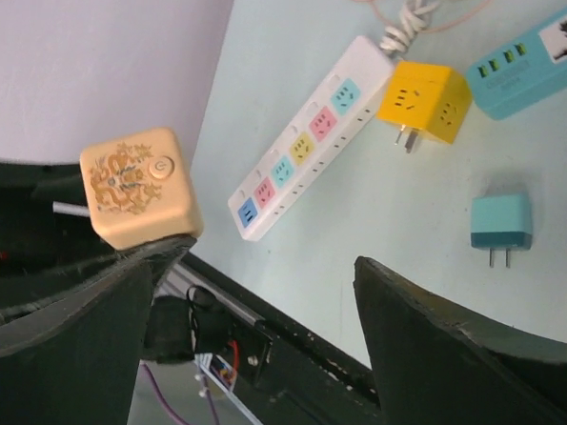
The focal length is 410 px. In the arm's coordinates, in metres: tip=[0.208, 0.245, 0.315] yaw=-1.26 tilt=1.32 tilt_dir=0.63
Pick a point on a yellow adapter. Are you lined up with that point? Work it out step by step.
Yellow adapter: at (428, 94)
Going straight down, the gripper lands at: (541, 305)
Gap right in the image: about -0.038 m
Gap up in the image: about 0.186 m
Image right, in the arm's axes = (cos(yaw), sin(yaw)) = (cos(-1.26), sin(-1.26)) = (0.306, -0.952)
Image up, in the arm's axes = (-sin(yaw), cos(yaw)) = (0.952, 0.306)
Move = gap right * image right + gap up * image up = -0.038 * (0.306, -0.952) + 0.186 * (0.952, 0.306) = (0.165, 0.093) m
Target = tip + move = (0.208, 0.245) + (0.165, 0.093) = (0.373, 0.338) m
Length of the move = sqrt(0.165^2 + 0.093^2) = 0.189 m
Lined up (within 0.02 m)? 0.189 >= 0.02, so no
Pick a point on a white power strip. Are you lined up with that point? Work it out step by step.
White power strip: at (341, 106)
Going straight down, the gripper lands at: (541, 305)
Gap right in the image: about -0.153 m
Gap up in the image: about 0.238 m
Image right, in the arm's axes = (cos(yaw), sin(yaw)) = (cos(-1.26), sin(-1.26)) = (0.306, -0.952)
Image up, in the arm's axes = (-sin(yaw), cos(yaw)) = (0.952, 0.306)
Move = gap right * image right + gap up * image up = -0.153 * (0.306, -0.952) + 0.238 * (0.952, 0.306) = (0.180, 0.218) m
Target = tip + move = (0.208, 0.245) + (0.180, 0.218) = (0.388, 0.463) m
Length of the move = sqrt(0.180^2 + 0.218^2) = 0.283 m
Lined up (within 0.02 m)? 0.283 >= 0.02, so no
